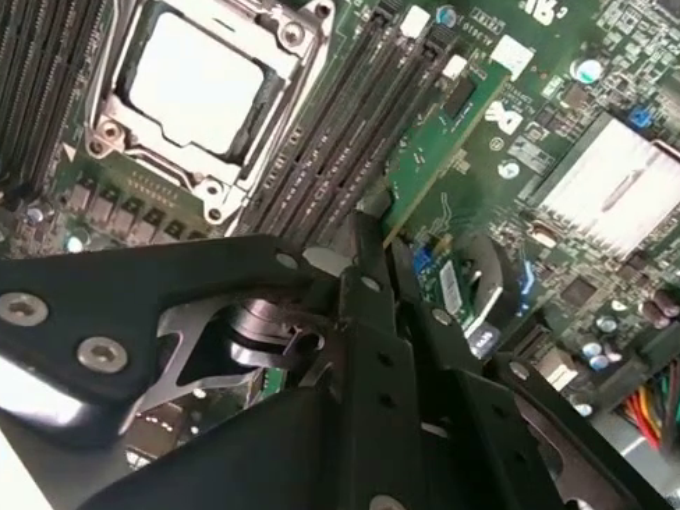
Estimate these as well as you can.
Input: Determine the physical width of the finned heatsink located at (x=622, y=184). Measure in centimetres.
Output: 4.6 cm.
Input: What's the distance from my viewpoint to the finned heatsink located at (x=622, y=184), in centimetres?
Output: 20.8 cm.
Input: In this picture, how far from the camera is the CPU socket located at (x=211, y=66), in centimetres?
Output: 20.5 cm.
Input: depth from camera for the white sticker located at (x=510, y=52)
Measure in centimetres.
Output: 20.0 cm.
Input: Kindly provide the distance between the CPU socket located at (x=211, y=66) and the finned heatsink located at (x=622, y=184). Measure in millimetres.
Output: 161 mm.
